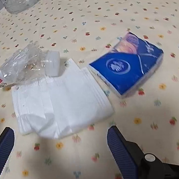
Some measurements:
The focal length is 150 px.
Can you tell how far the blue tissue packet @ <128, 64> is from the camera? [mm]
151
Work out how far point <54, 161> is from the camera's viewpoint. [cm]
13.2
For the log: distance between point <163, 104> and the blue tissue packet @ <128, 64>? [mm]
54
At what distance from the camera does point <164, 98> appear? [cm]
14.4
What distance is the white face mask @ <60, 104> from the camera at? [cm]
16.0
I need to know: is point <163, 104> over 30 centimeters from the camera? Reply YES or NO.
NO
